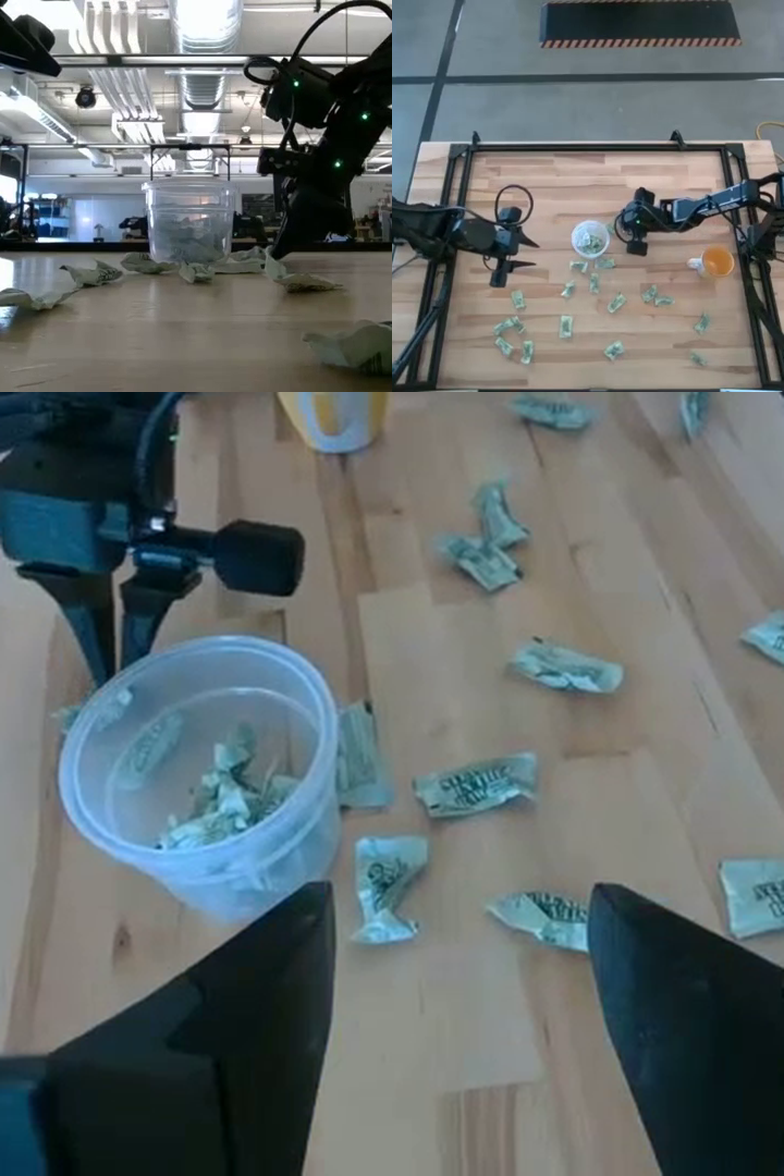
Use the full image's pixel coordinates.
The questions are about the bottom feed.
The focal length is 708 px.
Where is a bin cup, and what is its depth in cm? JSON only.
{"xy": [198, 774], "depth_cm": 32.8}
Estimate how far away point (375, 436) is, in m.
0.509
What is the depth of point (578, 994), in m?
0.282
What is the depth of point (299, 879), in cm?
30.2
